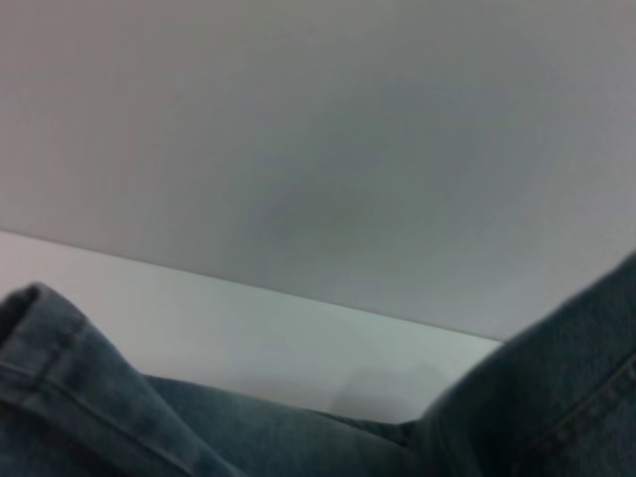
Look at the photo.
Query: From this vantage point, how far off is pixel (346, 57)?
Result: 32.0 cm
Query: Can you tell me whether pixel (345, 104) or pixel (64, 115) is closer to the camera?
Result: pixel (64, 115)
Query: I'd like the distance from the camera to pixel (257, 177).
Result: 35.5 cm
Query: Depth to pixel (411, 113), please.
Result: 36.1 cm
